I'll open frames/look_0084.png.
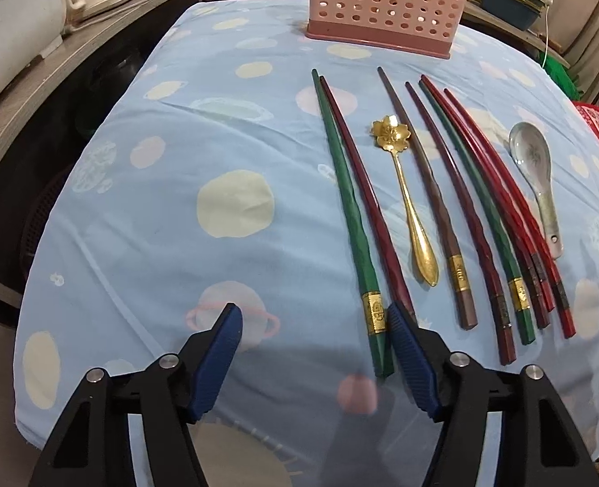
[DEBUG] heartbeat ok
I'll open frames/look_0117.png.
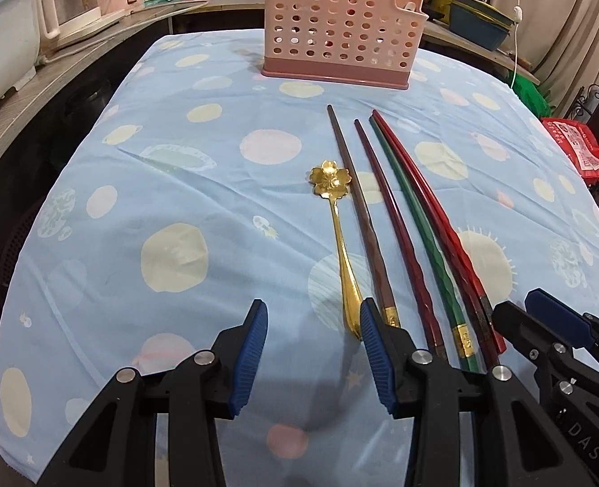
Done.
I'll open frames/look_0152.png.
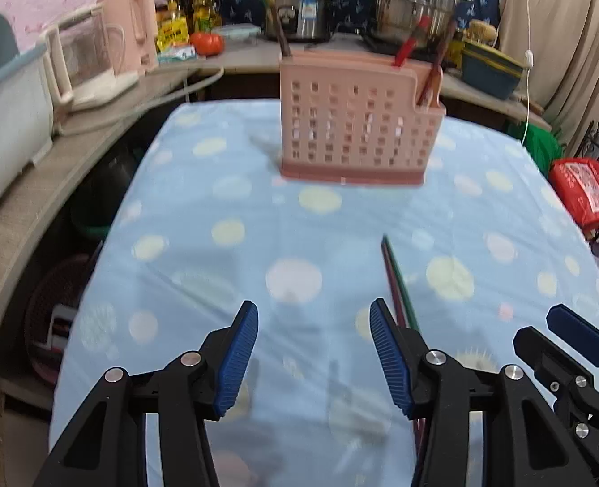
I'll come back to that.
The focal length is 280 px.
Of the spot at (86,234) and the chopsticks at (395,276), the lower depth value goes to the chopsticks at (395,276).
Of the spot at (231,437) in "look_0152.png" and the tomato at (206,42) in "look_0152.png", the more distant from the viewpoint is the tomato at (206,42) in "look_0152.png".
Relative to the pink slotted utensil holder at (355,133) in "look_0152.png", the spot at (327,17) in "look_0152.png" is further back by 0.433m.
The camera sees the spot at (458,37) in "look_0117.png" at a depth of 0.530m.
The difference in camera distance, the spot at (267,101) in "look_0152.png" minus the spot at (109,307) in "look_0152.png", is 0.271m.
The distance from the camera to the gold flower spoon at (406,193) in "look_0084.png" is 0.155m.
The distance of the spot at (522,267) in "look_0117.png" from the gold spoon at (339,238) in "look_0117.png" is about 0.149m.
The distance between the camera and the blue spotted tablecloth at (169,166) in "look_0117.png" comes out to 0.192m.
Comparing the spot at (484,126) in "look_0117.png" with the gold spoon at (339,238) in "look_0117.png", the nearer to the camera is the gold spoon at (339,238) in "look_0117.png".
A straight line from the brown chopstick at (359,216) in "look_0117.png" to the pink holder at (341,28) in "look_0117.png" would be 0.220m long.
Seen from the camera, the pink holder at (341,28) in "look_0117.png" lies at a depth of 0.228m.
